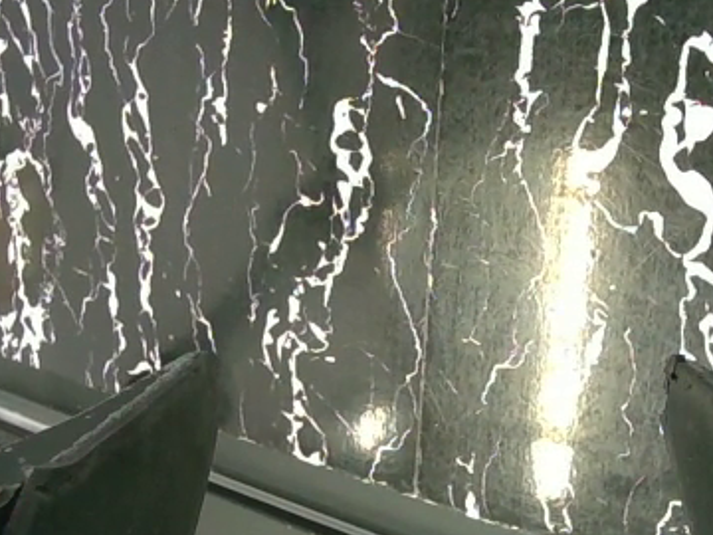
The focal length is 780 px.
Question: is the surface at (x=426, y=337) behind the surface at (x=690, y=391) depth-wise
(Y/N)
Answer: Y.

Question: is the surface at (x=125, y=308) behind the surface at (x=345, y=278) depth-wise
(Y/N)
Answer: Y.

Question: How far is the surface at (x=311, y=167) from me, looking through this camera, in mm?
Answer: 416 mm.

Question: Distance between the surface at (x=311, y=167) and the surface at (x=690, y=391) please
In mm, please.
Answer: 309 mm.

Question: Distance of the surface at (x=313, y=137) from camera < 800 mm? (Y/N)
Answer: Y.

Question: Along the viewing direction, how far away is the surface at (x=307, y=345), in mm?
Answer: 435 mm.

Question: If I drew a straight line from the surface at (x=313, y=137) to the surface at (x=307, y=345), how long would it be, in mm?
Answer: 114 mm.

